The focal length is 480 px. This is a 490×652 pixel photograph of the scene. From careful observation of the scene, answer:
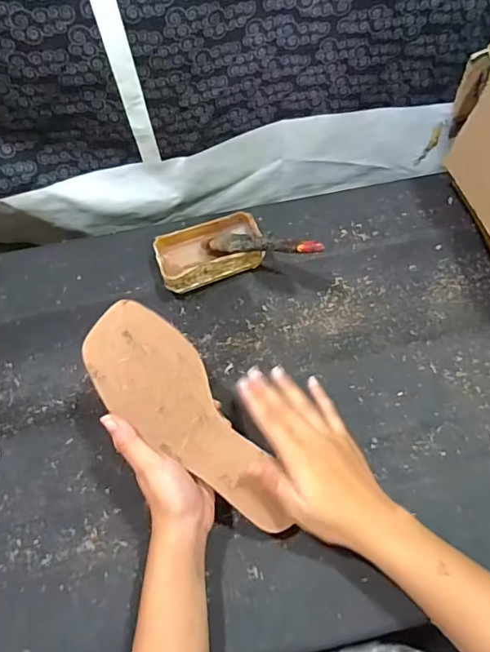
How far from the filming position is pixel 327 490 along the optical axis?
41.3 centimetres

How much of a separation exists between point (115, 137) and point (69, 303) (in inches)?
10.69

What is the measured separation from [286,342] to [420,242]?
221 mm

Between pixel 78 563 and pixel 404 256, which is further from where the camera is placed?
pixel 404 256

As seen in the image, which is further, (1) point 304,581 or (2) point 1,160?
(2) point 1,160

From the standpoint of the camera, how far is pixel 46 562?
0.473 metres

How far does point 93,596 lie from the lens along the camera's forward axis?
457 mm

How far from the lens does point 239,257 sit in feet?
1.843

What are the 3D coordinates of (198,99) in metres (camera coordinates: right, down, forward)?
(-0.067, -0.329, 0.653)

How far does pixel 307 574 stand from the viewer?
0.460 metres

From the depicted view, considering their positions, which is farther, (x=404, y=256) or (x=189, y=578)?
(x=404, y=256)

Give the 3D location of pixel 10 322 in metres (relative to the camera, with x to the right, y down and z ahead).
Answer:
(-0.278, -0.008, 0.575)

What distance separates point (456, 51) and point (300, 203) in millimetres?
351

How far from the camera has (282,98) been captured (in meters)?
0.716

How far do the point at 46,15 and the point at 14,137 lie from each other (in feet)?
0.693

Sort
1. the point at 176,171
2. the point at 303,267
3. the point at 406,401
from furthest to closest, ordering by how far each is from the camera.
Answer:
the point at 176,171 → the point at 303,267 → the point at 406,401

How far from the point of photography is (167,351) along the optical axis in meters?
0.427

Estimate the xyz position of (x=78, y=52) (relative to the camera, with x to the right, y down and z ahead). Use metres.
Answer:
(-0.205, -0.337, 0.547)

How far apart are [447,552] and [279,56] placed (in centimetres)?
62.5

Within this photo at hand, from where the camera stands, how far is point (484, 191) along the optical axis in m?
0.518

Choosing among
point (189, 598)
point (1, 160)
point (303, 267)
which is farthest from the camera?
point (1, 160)

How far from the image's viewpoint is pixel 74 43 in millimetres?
537

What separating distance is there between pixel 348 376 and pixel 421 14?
1.687 feet
